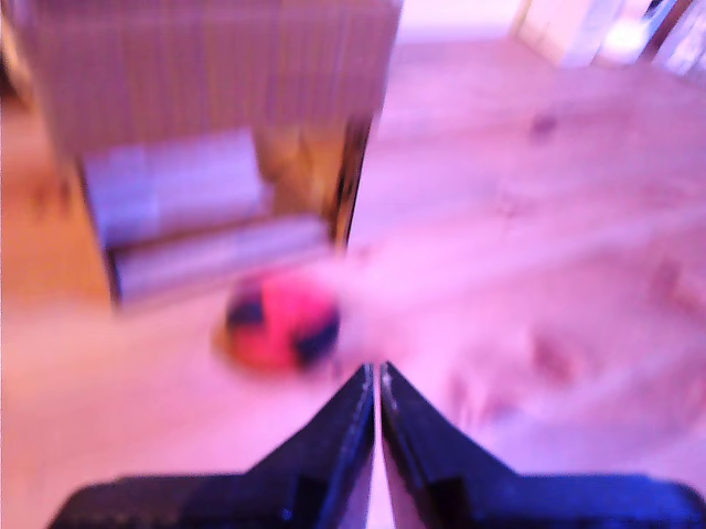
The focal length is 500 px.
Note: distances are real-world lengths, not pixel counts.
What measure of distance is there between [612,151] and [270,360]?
350 mm

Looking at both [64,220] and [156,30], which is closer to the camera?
[156,30]

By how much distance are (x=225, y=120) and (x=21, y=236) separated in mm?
143

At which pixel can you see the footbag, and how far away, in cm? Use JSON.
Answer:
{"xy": [281, 324], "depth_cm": 26.8}

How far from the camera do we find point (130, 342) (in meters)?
0.248

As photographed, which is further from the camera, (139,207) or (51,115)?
(139,207)

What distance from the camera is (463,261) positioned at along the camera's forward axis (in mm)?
319

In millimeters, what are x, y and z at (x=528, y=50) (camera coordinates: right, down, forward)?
(182, -231, 529)

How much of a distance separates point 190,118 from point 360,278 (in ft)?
0.423

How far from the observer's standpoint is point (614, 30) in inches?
23.83

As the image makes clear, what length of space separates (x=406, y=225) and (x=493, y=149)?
0.412 feet

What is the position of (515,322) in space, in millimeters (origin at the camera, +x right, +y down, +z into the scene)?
(94, 32, 295)

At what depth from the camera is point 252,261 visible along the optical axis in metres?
0.292

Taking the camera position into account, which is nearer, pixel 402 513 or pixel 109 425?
pixel 402 513

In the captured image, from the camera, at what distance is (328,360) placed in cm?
25.9

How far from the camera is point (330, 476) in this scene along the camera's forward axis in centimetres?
7.5

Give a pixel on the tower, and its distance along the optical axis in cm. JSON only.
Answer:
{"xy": [209, 78], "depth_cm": 21.4}

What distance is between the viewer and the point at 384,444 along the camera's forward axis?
0.365 ft

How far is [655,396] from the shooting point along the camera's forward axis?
0.277 m
